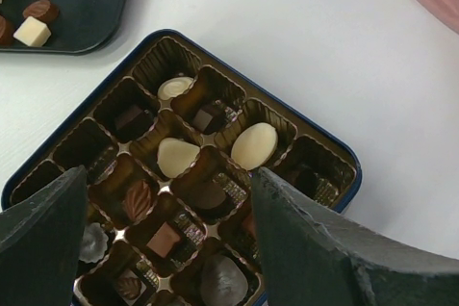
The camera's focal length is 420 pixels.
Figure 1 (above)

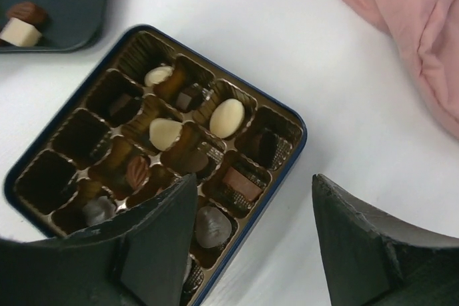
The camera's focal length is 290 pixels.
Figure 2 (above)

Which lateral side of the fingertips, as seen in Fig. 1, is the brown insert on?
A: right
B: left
B
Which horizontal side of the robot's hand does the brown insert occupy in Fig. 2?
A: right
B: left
B
